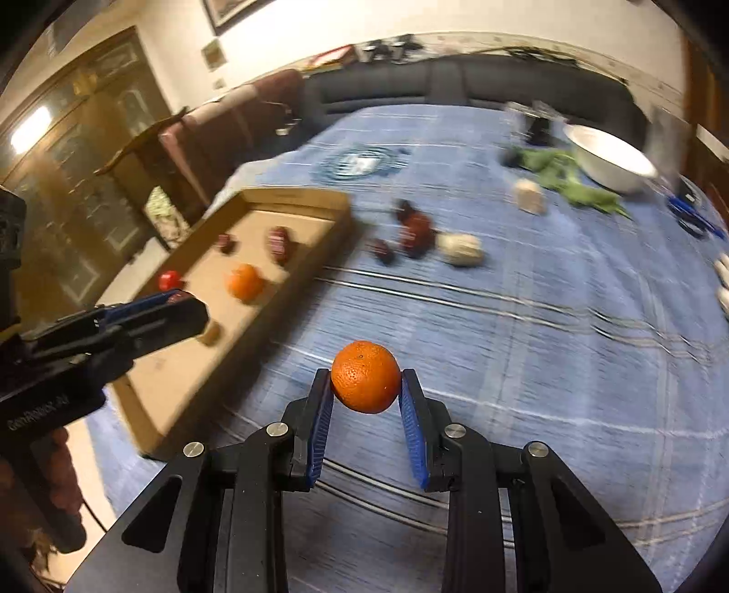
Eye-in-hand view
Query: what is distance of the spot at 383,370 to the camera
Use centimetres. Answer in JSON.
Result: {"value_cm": 10.9}
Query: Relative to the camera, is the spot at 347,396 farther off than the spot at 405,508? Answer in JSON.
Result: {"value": false}
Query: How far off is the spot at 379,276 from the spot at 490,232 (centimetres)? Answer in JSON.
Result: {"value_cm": 11.6}
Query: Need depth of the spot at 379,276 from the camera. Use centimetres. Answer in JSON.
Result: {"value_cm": 24.1}
